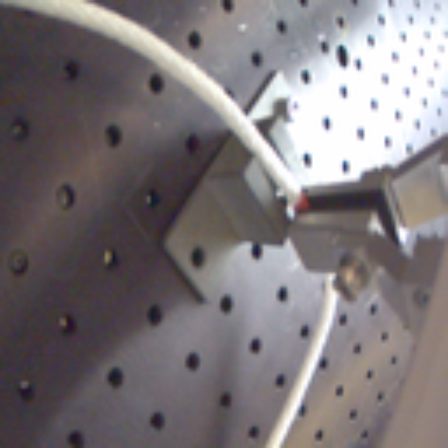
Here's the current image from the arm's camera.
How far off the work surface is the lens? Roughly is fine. It's 5 inches up.
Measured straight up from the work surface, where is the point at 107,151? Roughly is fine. It's 0 inches up.
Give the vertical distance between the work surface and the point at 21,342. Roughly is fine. It's 0 inches up.
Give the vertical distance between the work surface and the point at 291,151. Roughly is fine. It's 1 inch up.
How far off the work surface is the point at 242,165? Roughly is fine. Its height is 1 inch.
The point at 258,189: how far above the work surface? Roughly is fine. It's 1 inch up.
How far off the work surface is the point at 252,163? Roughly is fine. It's 1 inch up.
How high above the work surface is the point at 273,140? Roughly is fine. It's 1 inch up.
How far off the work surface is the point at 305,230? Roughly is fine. Its height is 2 inches.
